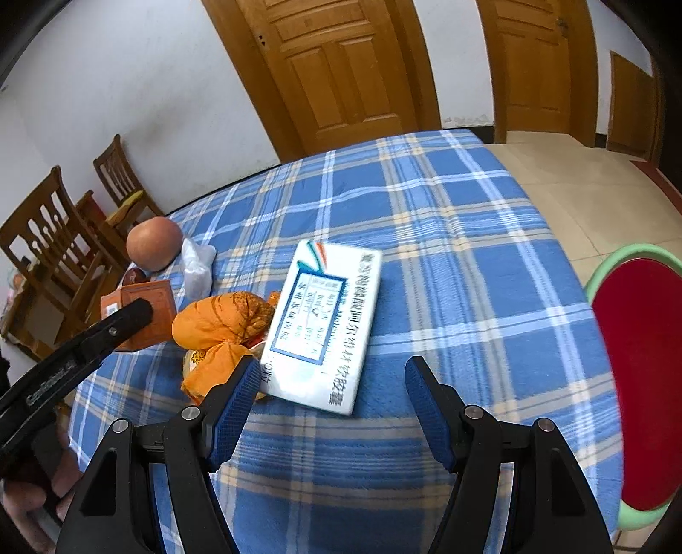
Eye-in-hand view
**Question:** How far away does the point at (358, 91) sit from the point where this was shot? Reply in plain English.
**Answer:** From where the picture was taken, the point at (358, 91) is about 1230 millimeters away.

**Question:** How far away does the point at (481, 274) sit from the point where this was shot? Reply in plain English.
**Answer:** From where the picture was taken, the point at (481, 274) is about 145 millimeters away.

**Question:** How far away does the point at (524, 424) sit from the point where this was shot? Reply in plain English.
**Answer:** From where the picture was taken, the point at (524, 424) is about 90 millimeters away.

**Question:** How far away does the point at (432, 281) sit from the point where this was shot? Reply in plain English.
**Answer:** From where the picture was taken, the point at (432, 281) is about 155 millimeters away.

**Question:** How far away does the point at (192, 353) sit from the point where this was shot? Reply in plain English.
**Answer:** From where the picture was taken, the point at (192, 353) is about 151 millimeters away.

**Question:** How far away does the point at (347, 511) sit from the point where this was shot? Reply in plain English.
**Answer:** From where the picture was taken, the point at (347, 511) is about 93 millimeters away.

